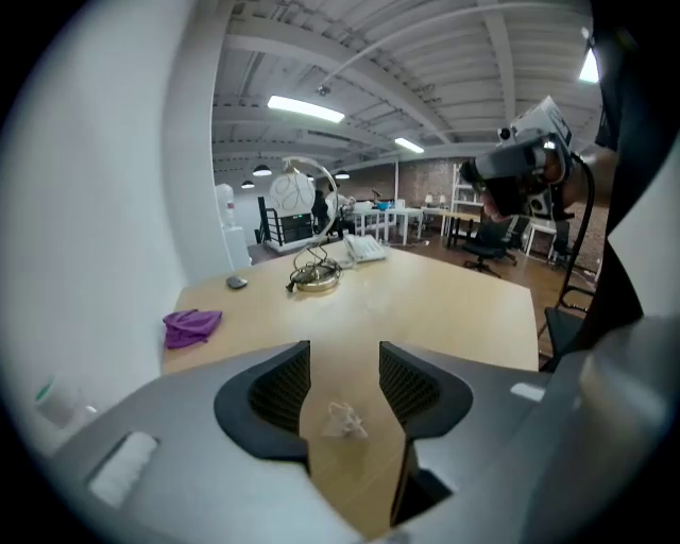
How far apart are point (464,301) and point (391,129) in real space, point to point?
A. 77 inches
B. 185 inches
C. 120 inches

B

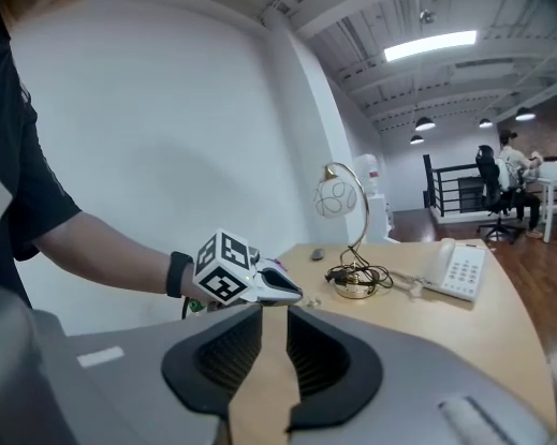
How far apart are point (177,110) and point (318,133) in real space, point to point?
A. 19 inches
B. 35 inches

B

